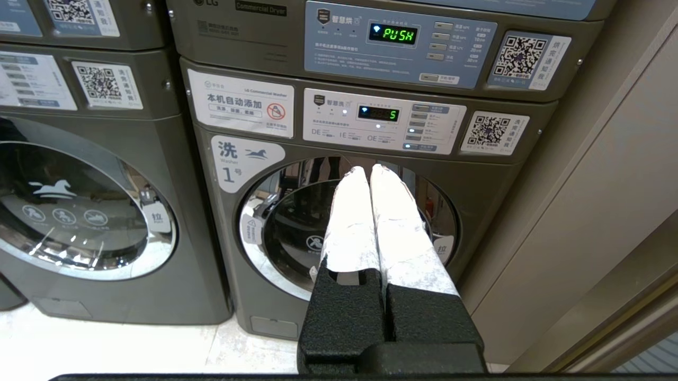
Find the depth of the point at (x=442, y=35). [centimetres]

50.9

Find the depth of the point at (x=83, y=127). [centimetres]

67.2

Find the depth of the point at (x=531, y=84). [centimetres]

56.5

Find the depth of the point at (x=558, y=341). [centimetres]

45.0

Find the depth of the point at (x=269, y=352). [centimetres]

118.5

